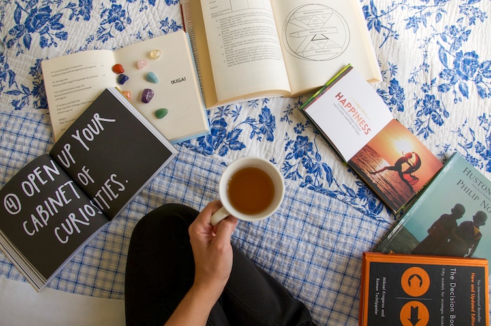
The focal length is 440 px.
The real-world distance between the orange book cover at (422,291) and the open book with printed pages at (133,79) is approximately 562 millimeters.
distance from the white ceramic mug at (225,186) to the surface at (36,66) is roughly 407 millimeters
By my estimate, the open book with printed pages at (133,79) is 720 millimeters from the camera.
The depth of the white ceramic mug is 580 millimeters.
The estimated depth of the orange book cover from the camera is 662 millimeters.
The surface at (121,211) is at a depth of 702 millimeters.
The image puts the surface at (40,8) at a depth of 751 millimeters.
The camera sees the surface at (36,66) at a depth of 735 millimeters.
